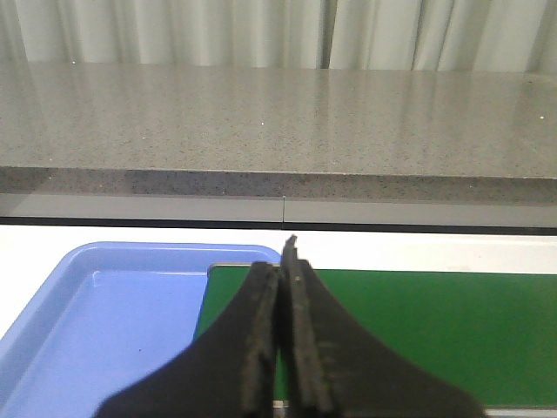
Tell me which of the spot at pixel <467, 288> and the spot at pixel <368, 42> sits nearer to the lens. the spot at pixel <467, 288>
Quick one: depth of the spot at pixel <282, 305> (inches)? approximately 4 inches
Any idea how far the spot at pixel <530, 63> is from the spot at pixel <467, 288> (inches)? approximately 38 inches
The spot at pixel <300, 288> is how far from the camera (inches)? approximately 4 inches
